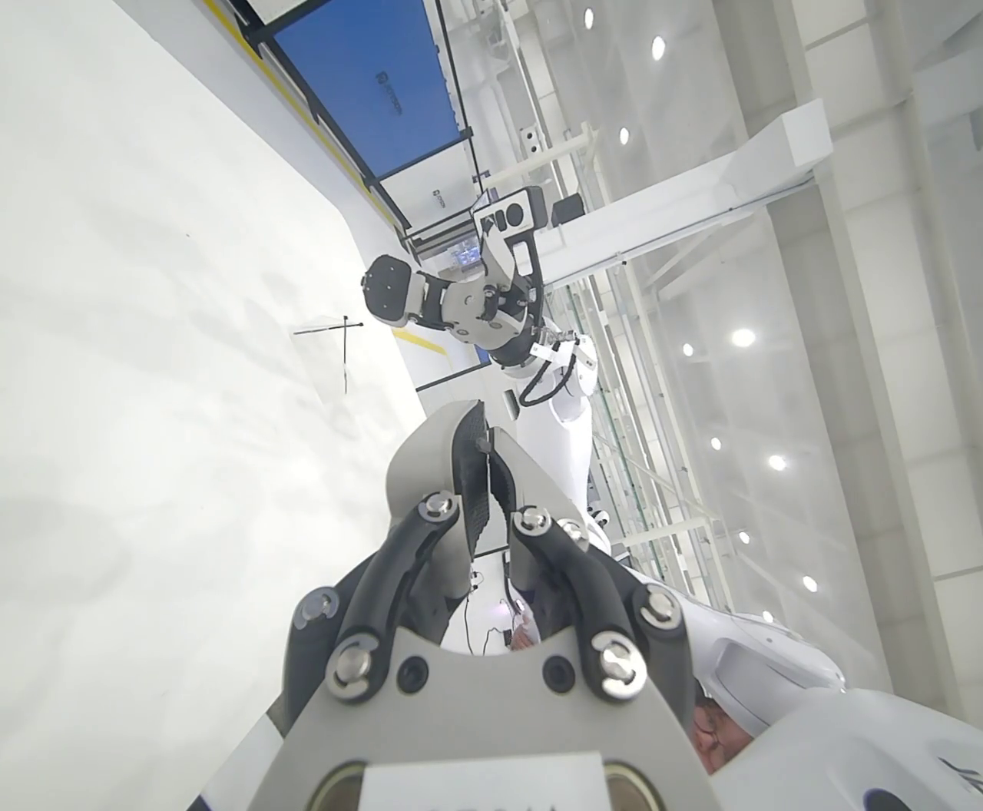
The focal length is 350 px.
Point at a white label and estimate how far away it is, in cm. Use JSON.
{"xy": [547, 781], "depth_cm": 4.7}
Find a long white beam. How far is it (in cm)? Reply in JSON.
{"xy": [725, 190], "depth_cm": 245.6}
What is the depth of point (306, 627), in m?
0.07
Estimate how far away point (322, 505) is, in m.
0.34
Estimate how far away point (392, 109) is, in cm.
214.3
